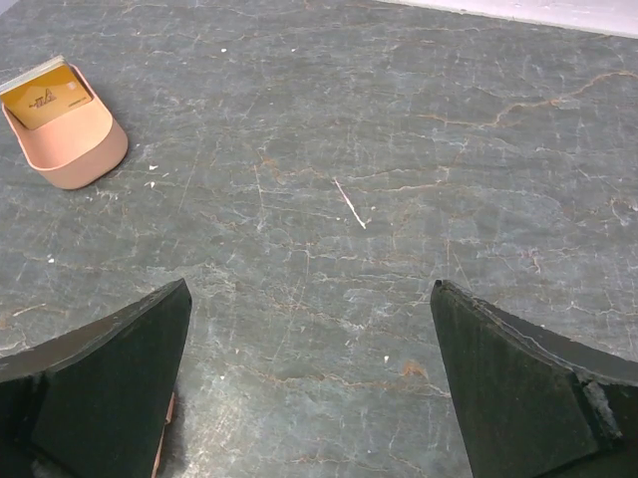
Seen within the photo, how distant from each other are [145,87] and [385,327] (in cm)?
44.4

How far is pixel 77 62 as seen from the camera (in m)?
0.614

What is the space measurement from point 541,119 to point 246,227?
0.314 m

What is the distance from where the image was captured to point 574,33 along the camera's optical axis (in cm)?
48.8

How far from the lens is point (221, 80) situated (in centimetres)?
54.2

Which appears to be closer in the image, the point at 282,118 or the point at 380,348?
the point at 380,348

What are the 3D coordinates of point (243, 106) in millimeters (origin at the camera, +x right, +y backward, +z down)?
(-90, -511, -158)

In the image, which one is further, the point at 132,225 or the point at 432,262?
the point at 132,225

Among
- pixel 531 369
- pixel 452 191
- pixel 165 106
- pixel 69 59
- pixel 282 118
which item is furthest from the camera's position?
pixel 69 59

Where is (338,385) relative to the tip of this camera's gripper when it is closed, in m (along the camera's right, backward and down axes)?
(0.018, -0.183, 0.096)

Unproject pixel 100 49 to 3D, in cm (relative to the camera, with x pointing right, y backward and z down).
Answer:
(-32.0, -62.3, -27.8)

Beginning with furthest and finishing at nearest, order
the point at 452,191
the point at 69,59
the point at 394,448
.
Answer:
the point at 69,59, the point at 452,191, the point at 394,448

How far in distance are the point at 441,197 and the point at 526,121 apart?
0.417 feet

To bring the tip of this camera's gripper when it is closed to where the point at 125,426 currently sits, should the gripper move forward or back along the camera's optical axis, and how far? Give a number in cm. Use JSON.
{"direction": "back", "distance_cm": 5.1}

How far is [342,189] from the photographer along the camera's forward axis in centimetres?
42.6

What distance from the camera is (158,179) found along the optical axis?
472mm

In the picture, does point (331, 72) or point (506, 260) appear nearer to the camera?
point (506, 260)

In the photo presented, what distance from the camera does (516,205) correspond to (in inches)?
15.24

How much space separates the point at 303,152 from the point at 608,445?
419mm

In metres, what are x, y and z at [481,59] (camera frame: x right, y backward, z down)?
(0.185, -0.489, -0.204)

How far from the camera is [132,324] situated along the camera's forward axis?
0.334 ft

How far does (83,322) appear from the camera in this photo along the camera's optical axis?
39.6cm

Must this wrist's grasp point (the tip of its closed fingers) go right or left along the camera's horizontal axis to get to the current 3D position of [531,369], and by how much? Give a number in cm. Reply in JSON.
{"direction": "right", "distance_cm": 4.4}

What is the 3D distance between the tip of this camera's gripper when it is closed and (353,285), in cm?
22.7

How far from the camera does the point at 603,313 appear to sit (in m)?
0.329

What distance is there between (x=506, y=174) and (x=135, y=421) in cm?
38.9

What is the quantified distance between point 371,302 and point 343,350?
4.7 centimetres
